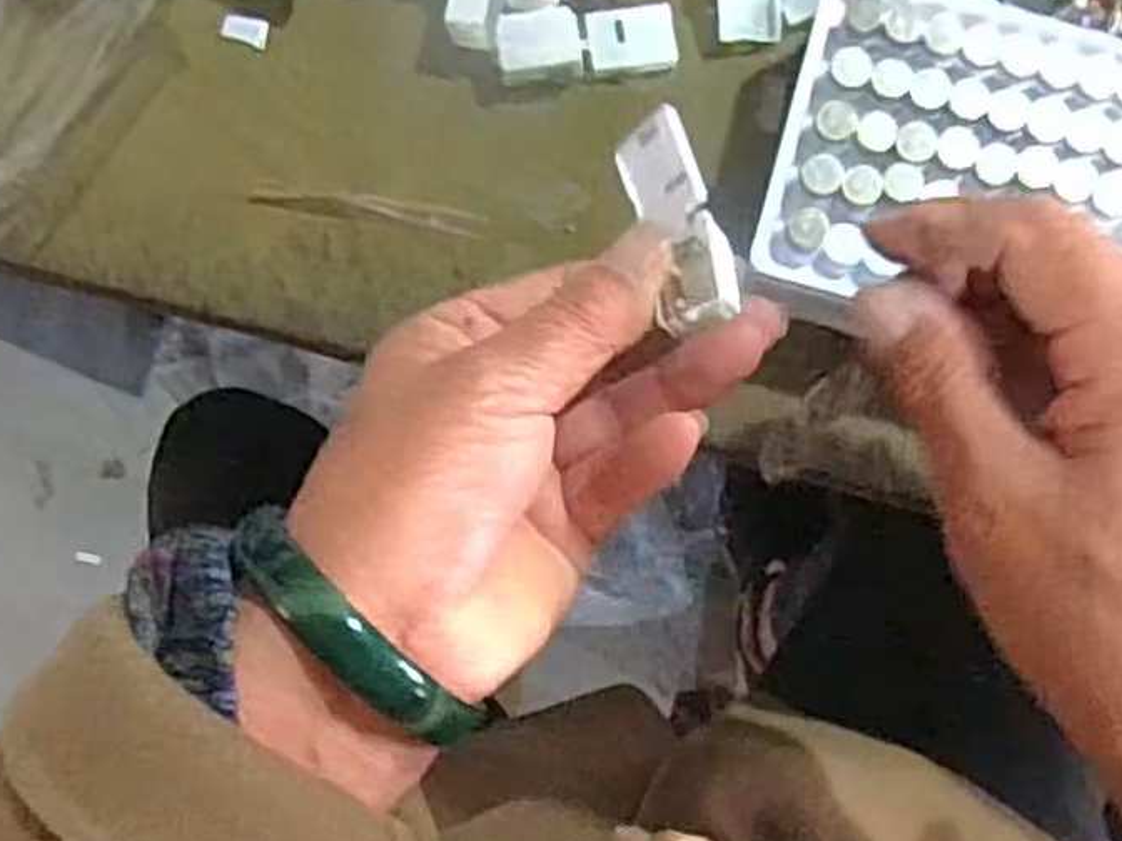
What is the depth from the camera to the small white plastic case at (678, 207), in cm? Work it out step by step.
Opposite edges: (650, 113), (705, 327)
Physical size across the view ≈ 5.4 cm
Size in pixels = √((705 - 650)² + (327 - 113)²) = 221 px
Focal length ≈ 1140 px
Depth = focal length × physical size / size in pixels = 1140 × 5.4 / 221 = 27.9 cm
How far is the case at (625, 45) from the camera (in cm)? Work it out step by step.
Opposite edges: (585, 48), (676, 36)
Physical size across the view ≈ 2.8 cm
Size in pixels = √((676 - 585)² + (48 - 36)²) = 92 px
Depth = focal length × physical size / size in pixels = 1140 × 2.8 / 92 = 34.7 cm
